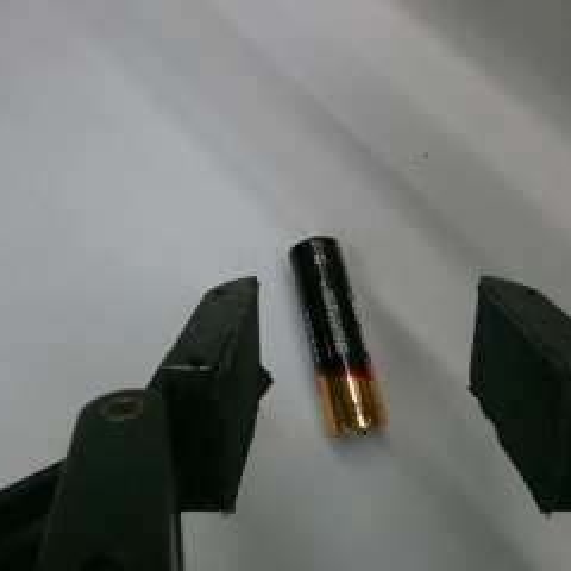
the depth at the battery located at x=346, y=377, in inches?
4.8 in
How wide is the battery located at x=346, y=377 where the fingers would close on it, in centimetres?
1.3 cm
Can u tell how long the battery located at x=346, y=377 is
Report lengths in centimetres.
4.9 cm
